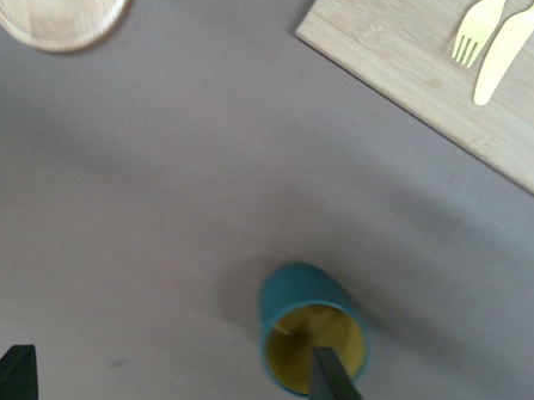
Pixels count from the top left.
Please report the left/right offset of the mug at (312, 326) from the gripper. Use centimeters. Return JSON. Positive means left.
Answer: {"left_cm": -11.4}
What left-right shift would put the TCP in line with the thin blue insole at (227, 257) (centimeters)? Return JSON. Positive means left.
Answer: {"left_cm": null}
